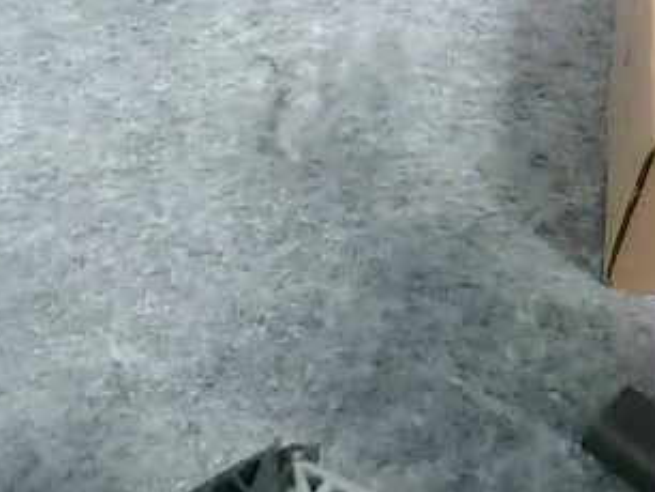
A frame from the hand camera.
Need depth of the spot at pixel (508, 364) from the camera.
About 23.2 centimeters
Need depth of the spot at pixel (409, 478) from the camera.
About 21.2 centimeters
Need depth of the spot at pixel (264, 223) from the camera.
About 26.5 centimeters
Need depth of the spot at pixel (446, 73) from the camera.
About 30.4 centimeters
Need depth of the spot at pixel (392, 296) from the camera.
About 24.7 centimeters
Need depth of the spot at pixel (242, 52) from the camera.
About 31.4 centimeters
